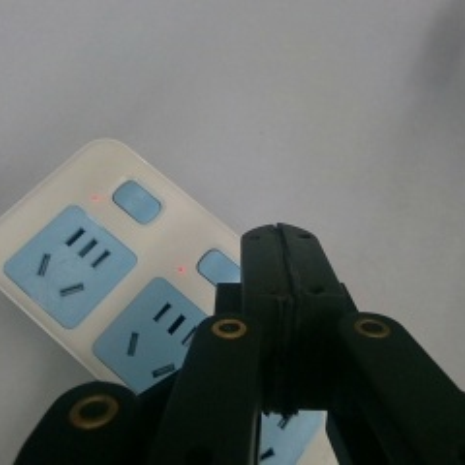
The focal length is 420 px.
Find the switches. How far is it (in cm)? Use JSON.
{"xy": [219, 264], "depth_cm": 15.9}
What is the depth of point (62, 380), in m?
0.165
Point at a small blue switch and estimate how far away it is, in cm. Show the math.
Position in the image: (138, 204)
Endpoints: (120, 185), (153, 218)
Apparent span = sqrt((153 - 120)**2 + (218 - 185)**2) = 47 px
Physical span ~ 1.9 cm
Depth = focal length * physical span / apparent span = 420 * 1.9 / 47 = 17.0 cm
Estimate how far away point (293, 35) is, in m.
0.239
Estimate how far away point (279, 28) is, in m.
0.240
